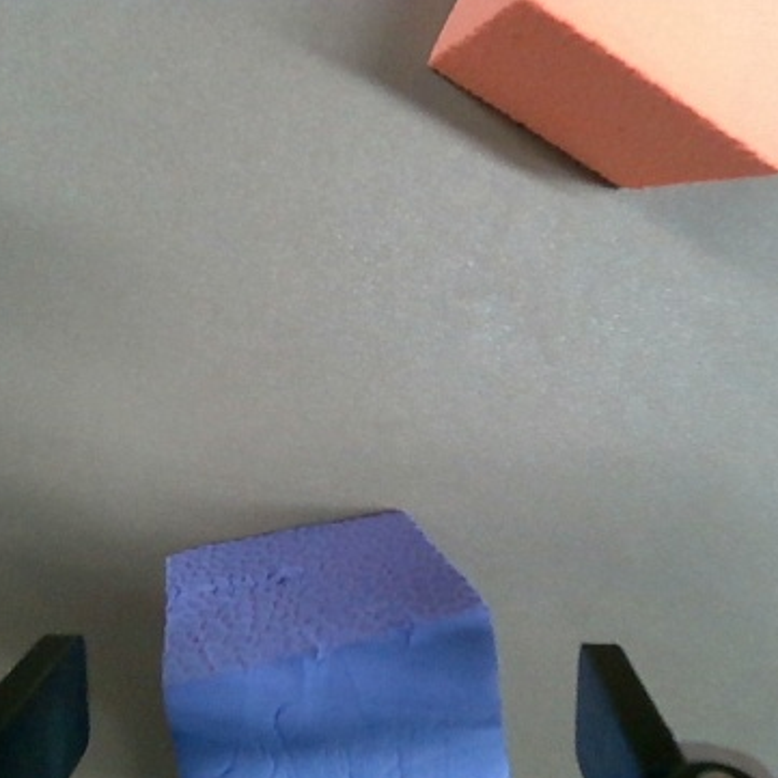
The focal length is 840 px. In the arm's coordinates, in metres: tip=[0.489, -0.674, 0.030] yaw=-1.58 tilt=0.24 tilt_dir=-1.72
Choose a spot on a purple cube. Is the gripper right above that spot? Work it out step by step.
Purple cube: pixel (313, 598)
Spot straight below the gripper: (333, 684)
Error right in the picture ≈ -0.004 m
Error up in the picture ≈ 0.021 m
Picture right, in the arm's axes = (cos(yaw), sin(yaw)) = (cos(-1.58), sin(-1.58)) = (-0.009, -1.000)
Picture up, in the arm's axes = (-sin(yaw), cos(yaw)) = (1.000, -0.009)
Move = error right · picture right + error up · picture up = -0.004 · (-0.009, -1.000) + 0.021 · (1.000, -0.009) = (0.021, 0.004) m
New position = tip + move = (0.489, -0.674) + (0.021, 0.004) = (0.510, -0.670) m
Distance to move = √(0.021² + 0.004²) = 0.021 m
Lined up (within 0.02 m)? 0.021 ≥ 0.02, so no
